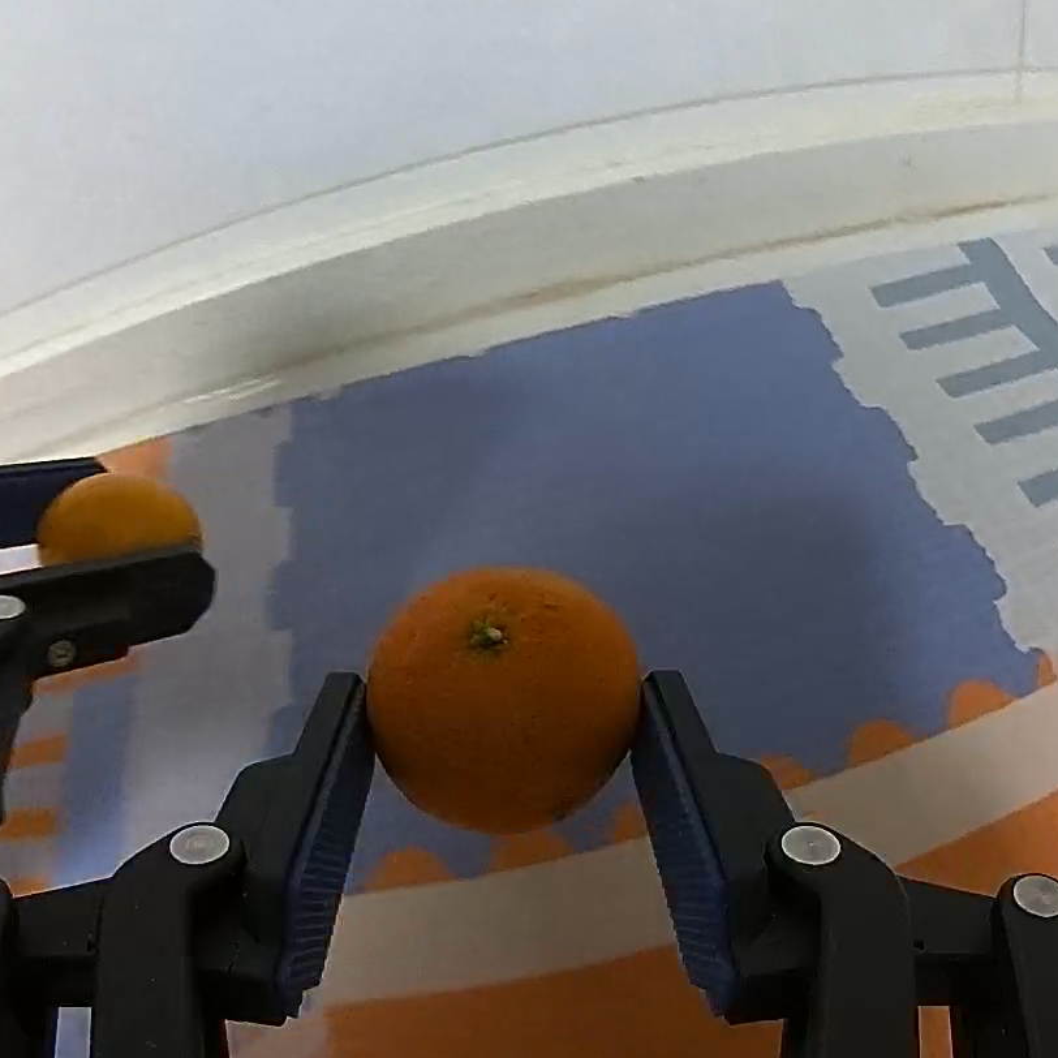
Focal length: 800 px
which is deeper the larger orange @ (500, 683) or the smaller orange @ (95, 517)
The smaller orange, by depth.
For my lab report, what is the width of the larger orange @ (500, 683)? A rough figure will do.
Best guess: 4 centimetres.
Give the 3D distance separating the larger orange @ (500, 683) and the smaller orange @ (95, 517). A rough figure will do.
~9 centimetres
